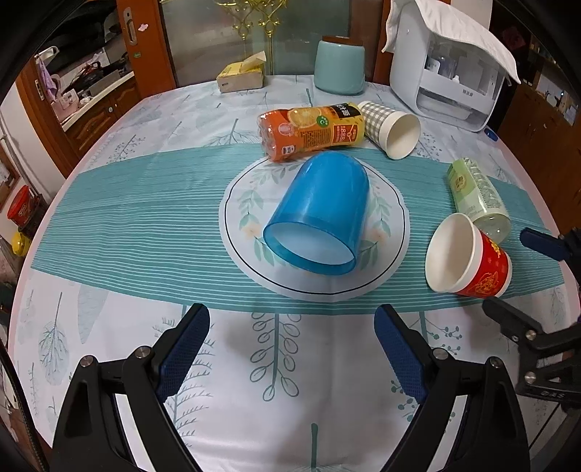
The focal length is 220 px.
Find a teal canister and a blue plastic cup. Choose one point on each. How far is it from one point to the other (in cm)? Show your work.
Teal canister: pixel (339, 69), depth ≈ 34.0 cm
Blue plastic cup: pixel (319, 214), depth ≈ 14.6 cm
Gap in the image plane ≈ 34.9 cm
Depth gap = 34.0 − 14.6 = 19.4 cm
Distance = √(gap in the image plane² + depth gap²) = √(34.9² + 19.4²) = 39.9 cm
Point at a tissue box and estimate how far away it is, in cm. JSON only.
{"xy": [241, 76], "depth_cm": 38.2}
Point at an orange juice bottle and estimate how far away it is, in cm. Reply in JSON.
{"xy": [312, 130], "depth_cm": 23.0}
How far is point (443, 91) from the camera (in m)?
0.285
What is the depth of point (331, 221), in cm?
14.5
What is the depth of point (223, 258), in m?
0.198
